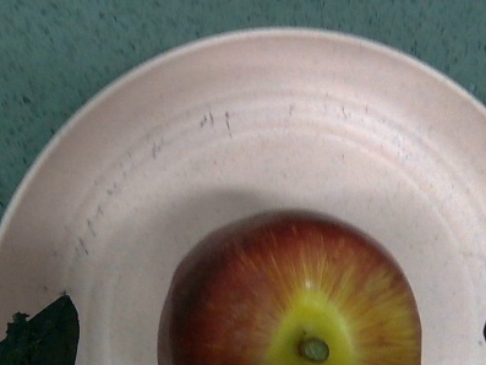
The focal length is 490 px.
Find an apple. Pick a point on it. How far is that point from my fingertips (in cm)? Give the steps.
Where the fingertips would meet: pixel (280, 314), depth ≈ 10.2 cm
Apple: pixel (289, 331), depth ≈ 12.0 cm
Ahead = object depth − fingertip depth = 12.0 − 10.2 = 1.8 cm
Right of the fingertips ≈ 0.4 cm
Down from the fingertips ≈ 0.8 cm
Distance = √(ahead² + right² + down²) = √(1.8² + 0.4² + 0.8²) = 2.0 cm
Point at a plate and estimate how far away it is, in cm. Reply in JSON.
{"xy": [238, 125], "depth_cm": 19.6}
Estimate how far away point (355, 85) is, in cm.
20.0
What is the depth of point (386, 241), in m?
0.206
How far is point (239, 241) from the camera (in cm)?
12.9
